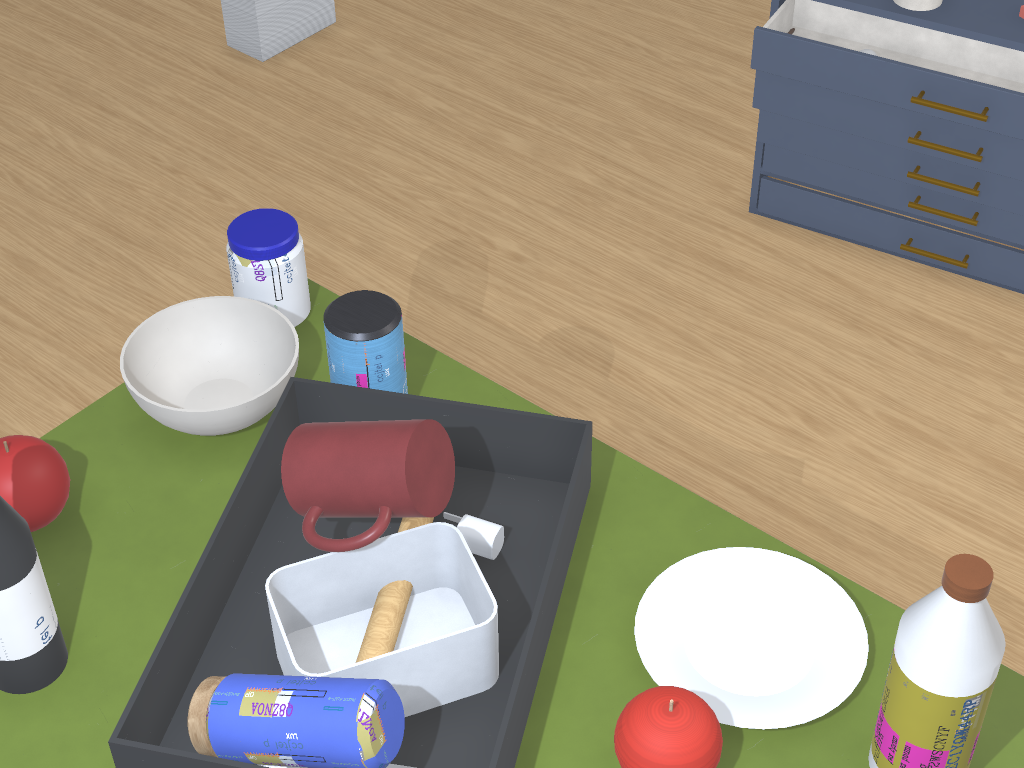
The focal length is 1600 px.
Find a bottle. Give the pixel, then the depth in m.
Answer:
[940,673], 1.027 m

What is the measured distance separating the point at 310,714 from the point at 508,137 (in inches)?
99.19

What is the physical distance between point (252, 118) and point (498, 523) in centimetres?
238.0

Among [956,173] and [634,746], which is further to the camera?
[956,173]

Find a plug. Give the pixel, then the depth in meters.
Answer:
(480,535), 1.279 meters

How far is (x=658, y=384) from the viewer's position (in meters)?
2.859

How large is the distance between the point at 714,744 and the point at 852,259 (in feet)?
7.052

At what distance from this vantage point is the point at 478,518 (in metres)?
1.293

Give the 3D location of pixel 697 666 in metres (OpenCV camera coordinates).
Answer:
(0.140, 0.214, 1.209)

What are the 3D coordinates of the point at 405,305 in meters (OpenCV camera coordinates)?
(-0.202, -0.149, 3.033)

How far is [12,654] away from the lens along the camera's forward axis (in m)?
1.171

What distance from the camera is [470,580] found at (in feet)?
3.985

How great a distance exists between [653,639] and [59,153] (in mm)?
2558

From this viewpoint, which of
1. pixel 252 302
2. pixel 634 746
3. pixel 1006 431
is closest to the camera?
pixel 634 746

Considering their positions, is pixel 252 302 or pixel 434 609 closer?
pixel 434 609

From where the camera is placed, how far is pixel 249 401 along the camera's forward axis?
1.350 meters

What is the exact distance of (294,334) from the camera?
1414 millimetres

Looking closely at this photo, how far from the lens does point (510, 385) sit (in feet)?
9.386

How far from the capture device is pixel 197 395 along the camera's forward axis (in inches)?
56.83
